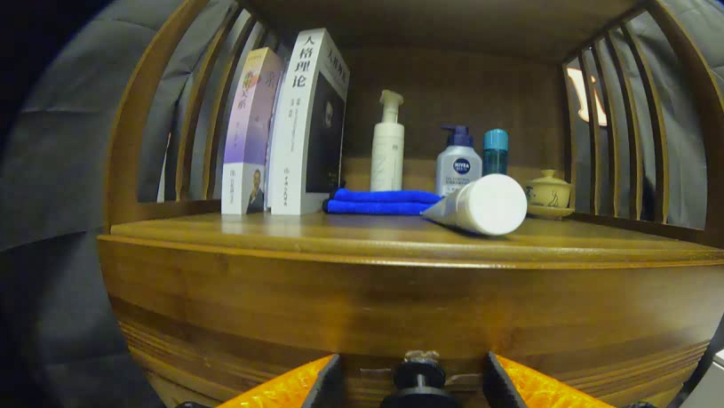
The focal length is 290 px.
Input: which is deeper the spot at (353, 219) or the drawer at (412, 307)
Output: The spot at (353, 219).
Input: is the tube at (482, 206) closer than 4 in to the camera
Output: No.
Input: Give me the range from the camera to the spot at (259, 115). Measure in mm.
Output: 319 mm.
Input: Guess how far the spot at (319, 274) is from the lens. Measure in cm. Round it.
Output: 14 cm.
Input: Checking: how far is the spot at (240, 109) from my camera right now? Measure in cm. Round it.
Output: 30 cm.
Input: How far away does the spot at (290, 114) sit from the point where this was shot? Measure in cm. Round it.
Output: 30 cm.
